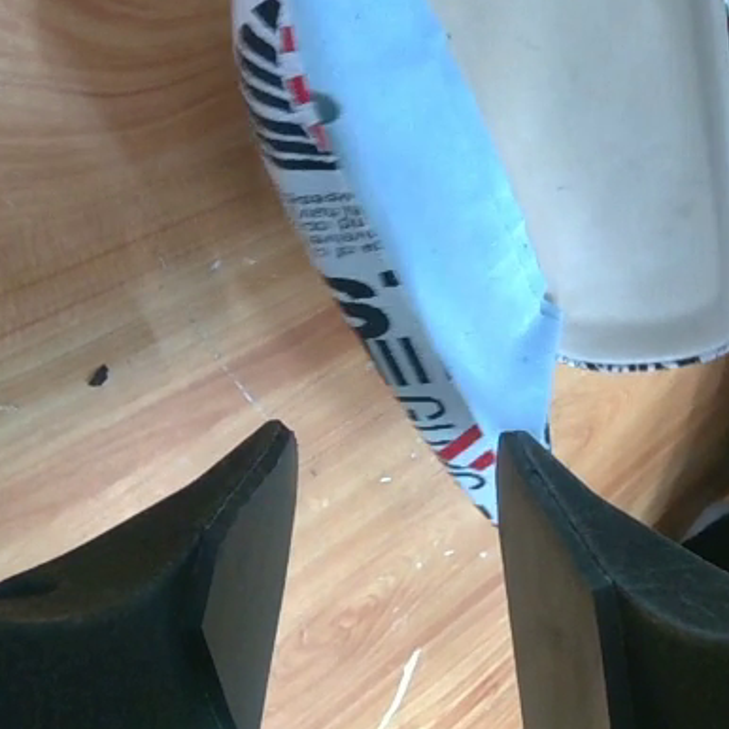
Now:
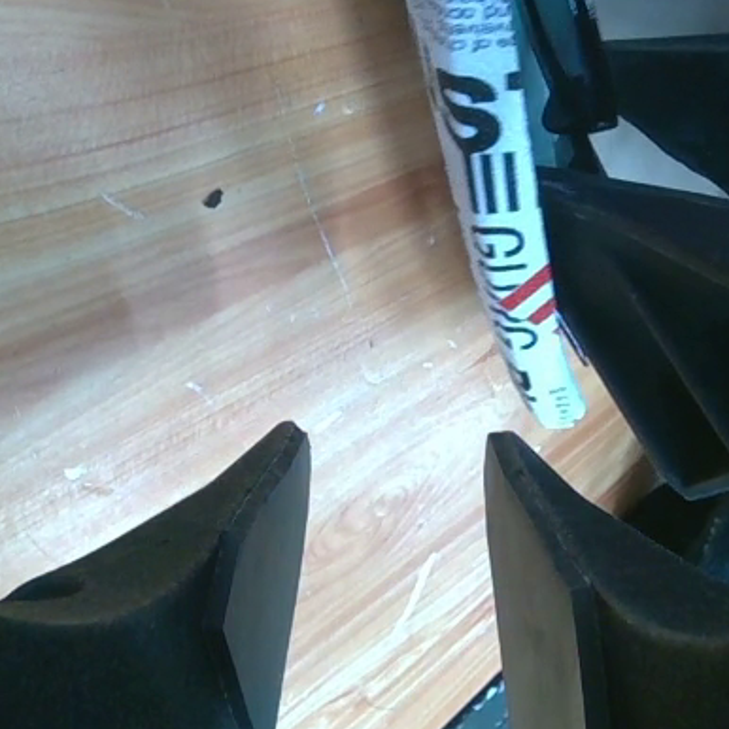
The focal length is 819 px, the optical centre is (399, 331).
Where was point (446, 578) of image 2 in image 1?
[437, 667]
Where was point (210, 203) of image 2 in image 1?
[95, 380]
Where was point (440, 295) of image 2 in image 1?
[385, 417]
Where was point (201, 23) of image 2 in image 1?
[55, 214]
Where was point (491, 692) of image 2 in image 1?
out of view
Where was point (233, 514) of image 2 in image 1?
on the gripper
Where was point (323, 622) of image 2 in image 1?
out of view
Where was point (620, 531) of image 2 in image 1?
on the gripper
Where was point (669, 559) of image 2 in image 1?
on the gripper
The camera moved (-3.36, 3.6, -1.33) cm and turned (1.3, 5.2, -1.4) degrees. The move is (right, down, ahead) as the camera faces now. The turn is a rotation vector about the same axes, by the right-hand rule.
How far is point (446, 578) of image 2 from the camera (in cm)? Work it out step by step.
Match in image 1: (437, 667)
Lens distortion: small
Corrected for the turn = (437, 667) rotated by (-1.3, -5.2, 1.4) degrees = (354, 689)
Parallax in y = 689 - 578 = 111 px
Pixels from centre = 689 - 331 = 358 px
Depth = (focal length * move down - pixels from centre * move ahead) / parallax = (819 * 3.6 - 358 * (-1.33)) / 111 = (2948.4 - (-476.14)) / 111 = 3424.54 / 111 = 30.9 cm
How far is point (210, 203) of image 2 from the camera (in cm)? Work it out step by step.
Match in image 1: (95, 380)
Lens distortion: small
Corrected for the turn = (95, 380) rotated by (-1.3, -5.2, 1.4) degrees = (5, 392)
Parallax in x = 5 - 210 = -205 px
Pixels from centre = 5 - 399 = -394 px
Depth = (focal length * move right - pixels from centre * move ahead) / parallax = (819 * (-3.36) - (-394) * (-1.33)) / (-205) = (-2751.84 - 524.02) / (-205) = -3275.86 / (-205) = 16.0 cm
